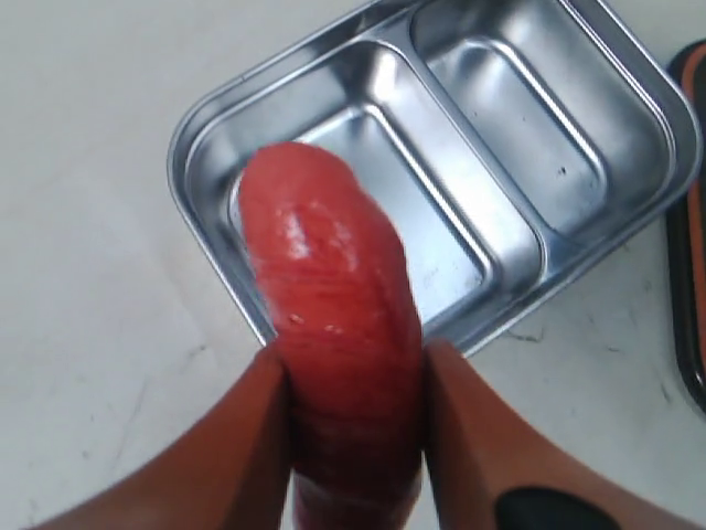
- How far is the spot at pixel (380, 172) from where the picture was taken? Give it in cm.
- Around 29.3 centimeters.
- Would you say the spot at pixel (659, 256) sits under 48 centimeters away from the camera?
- Yes.
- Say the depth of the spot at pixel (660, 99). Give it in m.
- I'd estimate 0.261 meters.
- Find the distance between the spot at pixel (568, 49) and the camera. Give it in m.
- It's 0.288 meters away.
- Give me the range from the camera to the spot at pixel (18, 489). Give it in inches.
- The depth is 9.5 inches.
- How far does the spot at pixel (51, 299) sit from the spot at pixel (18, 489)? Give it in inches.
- About 3.3 inches.
